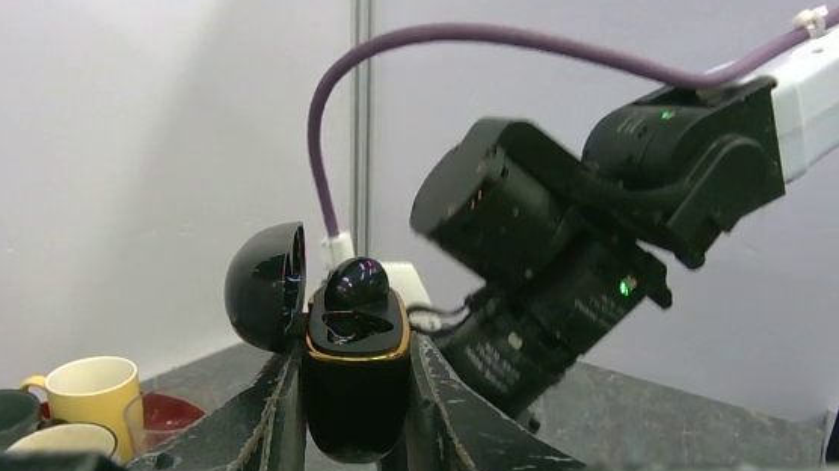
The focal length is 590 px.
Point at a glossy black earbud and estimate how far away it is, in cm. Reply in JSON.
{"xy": [359, 283], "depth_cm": 13.8}
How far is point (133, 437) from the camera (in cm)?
50.4
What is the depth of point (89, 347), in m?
0.738
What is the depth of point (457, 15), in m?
0.888
